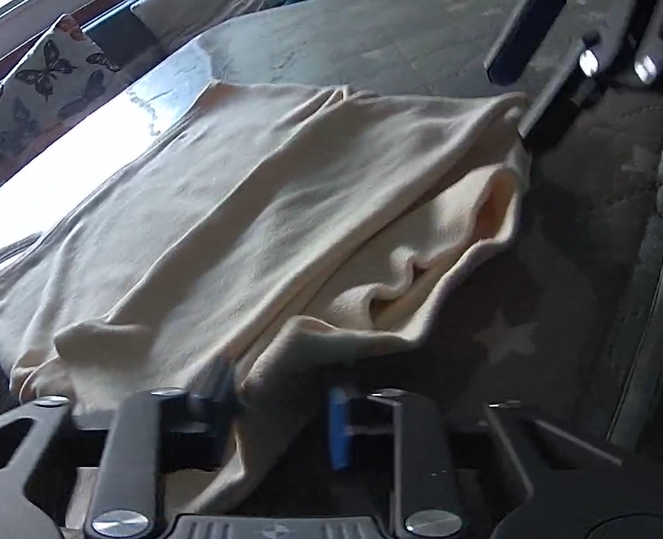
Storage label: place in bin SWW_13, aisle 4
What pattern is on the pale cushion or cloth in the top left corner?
It has dark butterflies on it.
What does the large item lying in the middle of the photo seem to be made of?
It seems to be made of soft fabric.
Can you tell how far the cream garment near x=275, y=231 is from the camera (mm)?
Roughly 234 millimetres.
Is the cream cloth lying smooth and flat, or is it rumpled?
Rumpled, with loose folds
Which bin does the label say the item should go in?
Bin SWW_13
